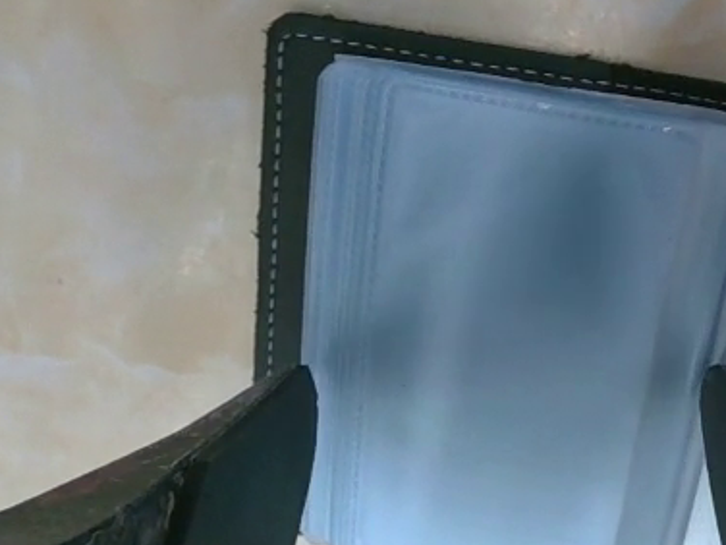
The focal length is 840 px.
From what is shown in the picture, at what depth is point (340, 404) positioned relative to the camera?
159mm

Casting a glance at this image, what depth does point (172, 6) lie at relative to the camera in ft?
0.51

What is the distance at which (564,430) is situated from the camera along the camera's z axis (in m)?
0.15

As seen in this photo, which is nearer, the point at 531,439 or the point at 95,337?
the point at 531,439

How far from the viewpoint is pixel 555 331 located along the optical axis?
14.1cm

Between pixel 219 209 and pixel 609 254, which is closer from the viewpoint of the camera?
pixel 609 254

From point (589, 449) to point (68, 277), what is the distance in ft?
0.36

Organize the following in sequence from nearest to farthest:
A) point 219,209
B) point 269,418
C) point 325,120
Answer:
point 269,418
point 325,120
point 219,209

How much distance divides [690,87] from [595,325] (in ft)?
0.14

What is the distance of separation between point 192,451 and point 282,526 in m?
0.03

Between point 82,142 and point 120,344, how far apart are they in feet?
0.14

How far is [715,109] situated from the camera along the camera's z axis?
128mm

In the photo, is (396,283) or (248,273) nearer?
(396,283)

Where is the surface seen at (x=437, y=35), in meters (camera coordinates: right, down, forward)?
(0.013, -0.040, 0.140)

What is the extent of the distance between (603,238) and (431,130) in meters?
0.03

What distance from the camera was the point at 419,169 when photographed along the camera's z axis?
14.0 cm

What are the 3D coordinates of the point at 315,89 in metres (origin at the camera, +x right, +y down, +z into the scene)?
(-0.007, -0.031, 0.148)

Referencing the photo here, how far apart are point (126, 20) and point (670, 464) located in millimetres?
126

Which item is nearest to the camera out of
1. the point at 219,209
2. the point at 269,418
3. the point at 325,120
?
the point at 269,418

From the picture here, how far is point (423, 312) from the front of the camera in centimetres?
14.7

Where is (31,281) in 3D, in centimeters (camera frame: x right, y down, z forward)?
(-6.5, 0.2, 18.5)

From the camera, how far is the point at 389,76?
0.449 ft

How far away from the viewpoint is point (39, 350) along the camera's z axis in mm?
191
